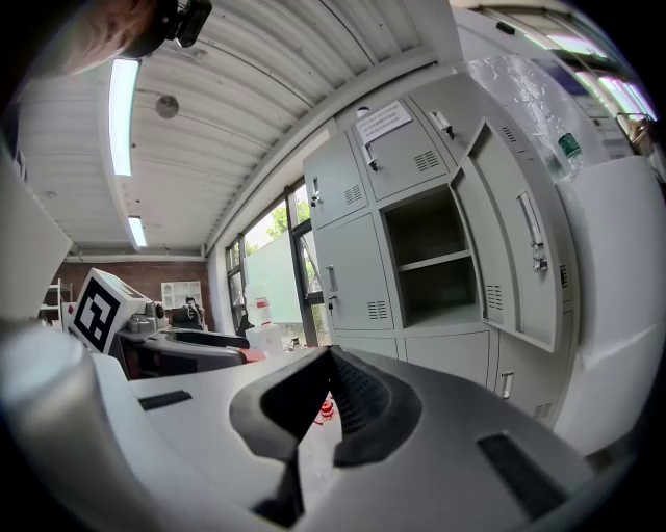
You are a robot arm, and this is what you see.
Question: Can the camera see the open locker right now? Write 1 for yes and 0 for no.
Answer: 1

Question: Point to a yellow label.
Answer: Not in view

